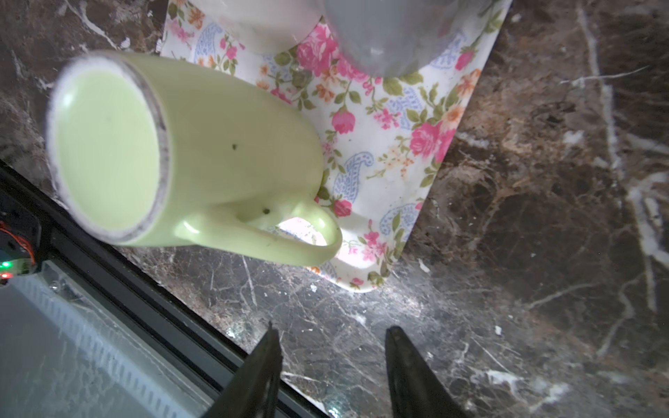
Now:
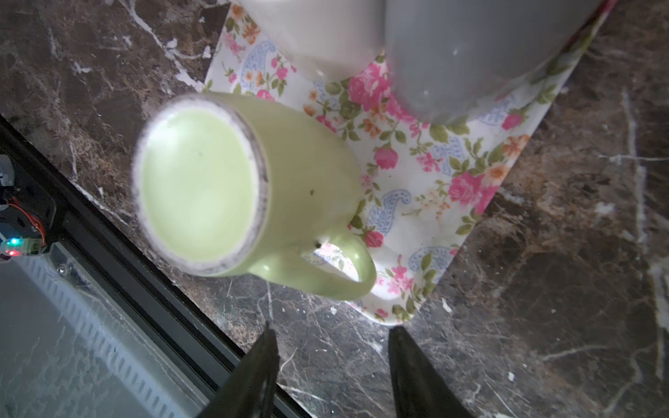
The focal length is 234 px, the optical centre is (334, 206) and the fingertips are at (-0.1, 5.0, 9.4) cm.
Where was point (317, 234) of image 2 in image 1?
[264, 200]
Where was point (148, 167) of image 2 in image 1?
[62, 142]
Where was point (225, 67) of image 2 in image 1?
[176, 56]
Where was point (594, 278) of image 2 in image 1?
[571, 213]
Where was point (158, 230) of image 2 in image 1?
[80, 205]
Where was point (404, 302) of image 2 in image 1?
[378, 268]
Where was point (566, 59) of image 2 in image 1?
out of view
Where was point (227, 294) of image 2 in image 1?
[210, 287]
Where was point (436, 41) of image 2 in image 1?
out of view
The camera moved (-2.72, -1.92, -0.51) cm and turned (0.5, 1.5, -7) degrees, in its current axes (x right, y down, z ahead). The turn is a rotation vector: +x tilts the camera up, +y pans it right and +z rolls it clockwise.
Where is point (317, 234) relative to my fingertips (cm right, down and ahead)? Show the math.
Same point in image 1: (264, 200)
Lens distortion: small
Without the rotation = (264, 200) rotated by (-0.5, -1.5, 7) degrees = (258, 193)
Disparity in x = 258 - 317 = -59 px
Pixels from centre = 258 - 334 = -76 px
Depth = (focal length * move right - pixels from centre * move ahead) / disparity = (234 * (-2.72) - (-76) * (-0.51)) / (-59) = (-636.48 - 38.76) / (-59) = -675.24 / (-59) = 11.4 cm
Right of the camera = (x - centre x) * depth / focal length = (317 - 334) * 11.4 / 234 = -0.8 cm
Down from the camera = (y - centre y) * depth / focal length = (234 - 206) * 11.4 / 234 = 1.4 cm
Offset = (right, down, depth) - fingertips = (-0.8, 1.4, 11.4) - (-0.1, 5.0, 9.4) = (-0.7, -3.6, 2.0) cm
Is that point where the fingertips would close? no
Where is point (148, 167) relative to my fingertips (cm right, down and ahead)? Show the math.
Same point in image 1: (62, 142)
Lens distortion: small
Without the rotation = (62, 142) rotated by (-0.5, -1.5, 7) degrees = (58, 108)
Disparity in x = 58 - 148 = -90 px
Pixels from centre = 58 - 334 = -276 px
Depth = (focal length * move right - pixels from centre * move ahead) / disparity = (234 * (-2.72) - (-276) * (-0.51)) / (-90) = (-636.48 - 140.76) / (-90) = -777.24 / (-90) = 8.6 cm
Right of the camera = (x - centre x) * depth / focal length = (148 - 334) * 8.6 / 234 = -6.8 cm
Down from the camera = (y - centre y) * depth / focal length = (167 - 206) * 8.6 / 234 = -1.4 cm
Offset = (right, down, depth) - fingertips = (-6.8, -1.4, 8.6) - (-0.1, 5.0, 9.4) = (-6.7, -6.4, -0.8) cm
Is that point where the fingertips would close? no
